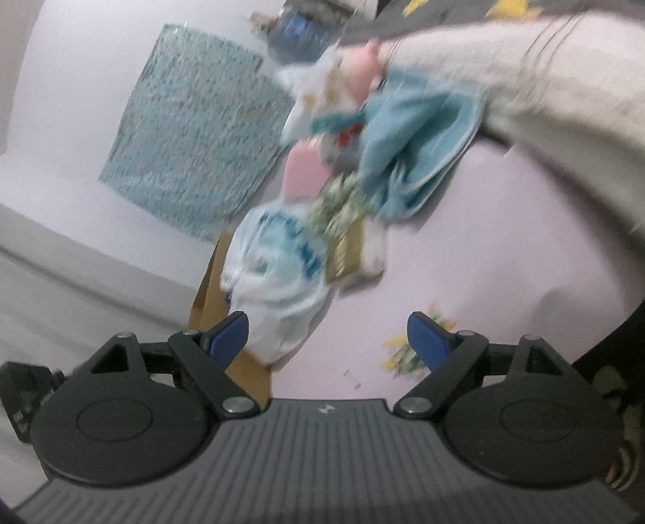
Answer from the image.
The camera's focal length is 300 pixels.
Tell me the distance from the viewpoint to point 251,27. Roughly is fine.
approx. 146 cm
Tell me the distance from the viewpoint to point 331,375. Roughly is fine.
approx. 29 cm
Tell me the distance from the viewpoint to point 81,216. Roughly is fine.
approx. 151 cm
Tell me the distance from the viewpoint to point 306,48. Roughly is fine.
approx. 144 cm
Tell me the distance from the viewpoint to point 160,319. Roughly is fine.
approx. 172 cm
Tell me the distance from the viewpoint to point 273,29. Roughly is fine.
approx. 135 cm
